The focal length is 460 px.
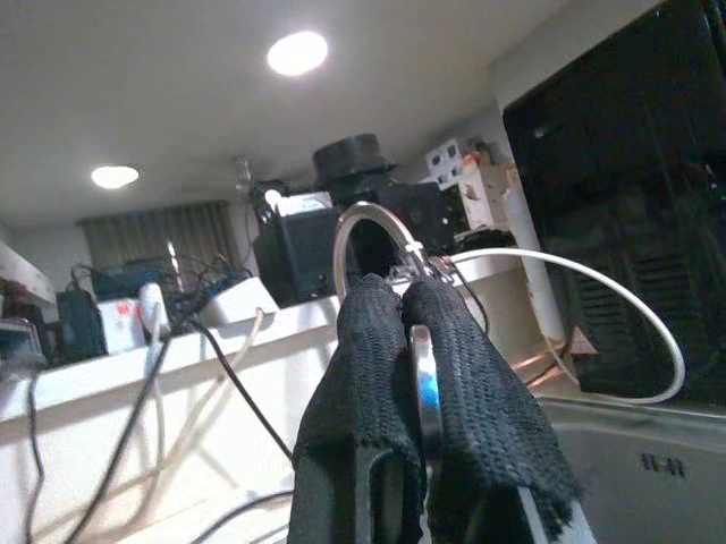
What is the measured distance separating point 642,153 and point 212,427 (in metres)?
0.622

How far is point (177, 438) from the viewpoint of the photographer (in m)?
0.555

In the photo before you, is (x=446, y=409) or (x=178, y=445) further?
(x=178, y=445)

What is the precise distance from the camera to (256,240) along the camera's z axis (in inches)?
33.21

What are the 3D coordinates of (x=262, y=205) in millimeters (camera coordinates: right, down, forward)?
(-200, -129, 867)

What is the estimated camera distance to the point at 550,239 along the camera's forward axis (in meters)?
0.676

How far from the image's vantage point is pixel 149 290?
1.820 ft

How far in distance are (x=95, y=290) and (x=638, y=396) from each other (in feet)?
2.385

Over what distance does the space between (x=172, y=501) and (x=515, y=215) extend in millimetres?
617

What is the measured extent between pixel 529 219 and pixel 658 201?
19.4 centimetres

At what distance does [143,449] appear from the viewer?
21.12 inches

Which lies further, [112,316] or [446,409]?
[112,316]

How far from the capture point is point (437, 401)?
0.062 metres

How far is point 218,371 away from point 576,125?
0.567m

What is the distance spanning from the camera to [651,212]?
54.7cm

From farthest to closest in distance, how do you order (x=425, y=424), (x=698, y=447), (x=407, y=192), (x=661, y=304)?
(x=407, y=192) > (x=661, y=304) > (x=698, y=447) > (x=425, y=424)

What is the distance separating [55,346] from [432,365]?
0.636 m

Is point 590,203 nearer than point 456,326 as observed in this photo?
No

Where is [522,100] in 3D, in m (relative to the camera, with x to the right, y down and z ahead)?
(0.226, -0.254, 0.668)

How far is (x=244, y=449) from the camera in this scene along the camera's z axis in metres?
0.590

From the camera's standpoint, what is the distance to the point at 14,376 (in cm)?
45.3

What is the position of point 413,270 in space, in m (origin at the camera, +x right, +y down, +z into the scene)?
(0.042, -0.003, 0.425)

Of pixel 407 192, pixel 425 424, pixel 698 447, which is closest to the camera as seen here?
pixel 425 424
